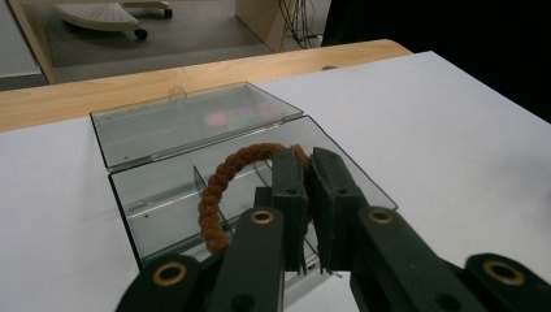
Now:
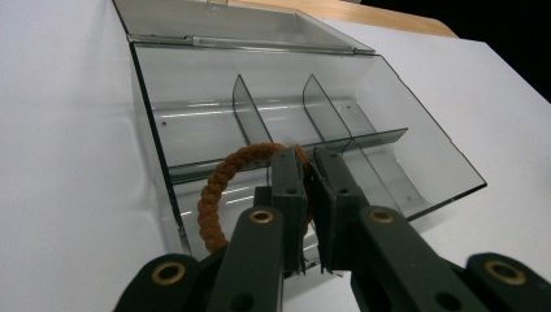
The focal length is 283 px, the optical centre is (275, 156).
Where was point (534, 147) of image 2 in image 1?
[480, 144]
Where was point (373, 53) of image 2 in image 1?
[301, 116]
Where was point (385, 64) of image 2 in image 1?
[312, 122]
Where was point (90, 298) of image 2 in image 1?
out of view
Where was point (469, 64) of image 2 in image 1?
[415, 78]
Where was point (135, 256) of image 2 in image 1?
out of view
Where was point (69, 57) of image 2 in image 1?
[73, 182]
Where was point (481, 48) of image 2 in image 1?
[429, 59]
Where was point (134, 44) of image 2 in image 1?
[111, 175]
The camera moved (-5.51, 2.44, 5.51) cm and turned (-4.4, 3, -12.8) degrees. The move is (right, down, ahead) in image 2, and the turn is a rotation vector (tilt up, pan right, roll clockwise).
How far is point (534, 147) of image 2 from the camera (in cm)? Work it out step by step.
Same point in image 1: (480, 144)
Lens distortion: small
Corrected for the turn = (480, 144) rotated by (4.4, -3, 12.8) degrees = (458, 166)
Parallax in x = 458 - 534 = -76 px
Pixels from centre = 458 - 275 = 183 px
Depth = (focal length * move right - pixels from centre * move ahead) / parallax = (283 * (-5.51) - 183 * 5.51) / (-76) = (-1559.33 - 1008.33) / (-76) = -2567.66 / (-76) = 33.8 cm
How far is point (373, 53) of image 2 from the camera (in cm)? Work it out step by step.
Same point in image 1: (301, 116)
Lens distortion: small
Corrected for the turn = (301, 116) rotated by (4.4, -3, 12.8) degrees = (297, 99)
Parallax in x = 297 - 373 = -76 px
Pixels from centre = 297 - 275 = 22 px
Depth = (focal length * move right - pixels from centre * move ahead) / parallax = (283 * (-5.51) - 22 * 5.51) / (-76) = (-1559.33 - 121.22) / (-76) = -1680.55 / (-76) = 22.1 cm
